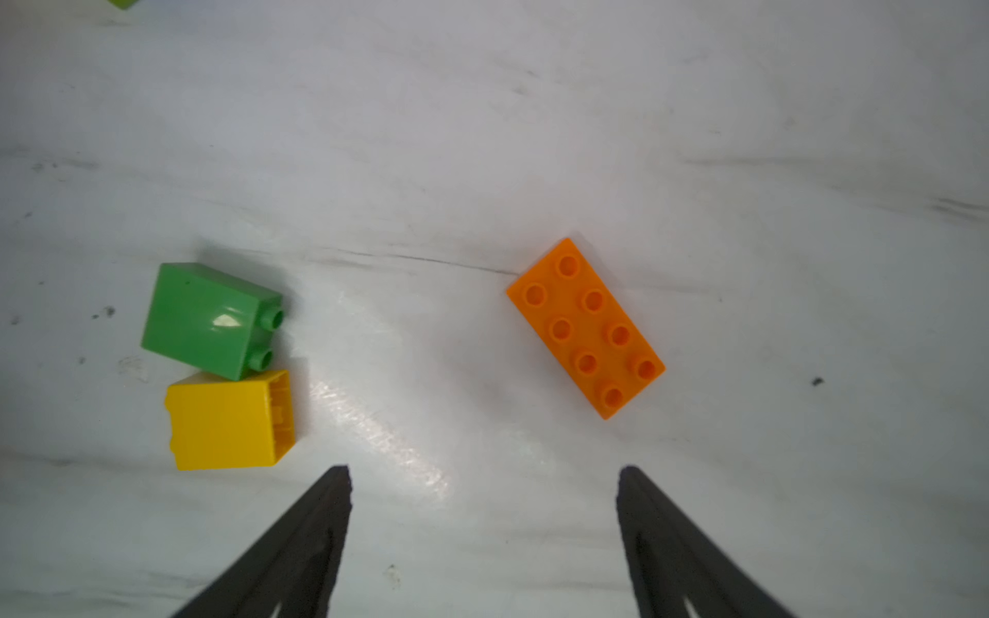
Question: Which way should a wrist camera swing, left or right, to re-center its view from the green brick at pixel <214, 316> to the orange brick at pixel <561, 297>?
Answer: right

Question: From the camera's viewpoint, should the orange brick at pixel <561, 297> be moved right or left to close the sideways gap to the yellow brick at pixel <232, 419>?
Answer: left

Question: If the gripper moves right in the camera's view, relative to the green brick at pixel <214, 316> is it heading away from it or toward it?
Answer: away from it

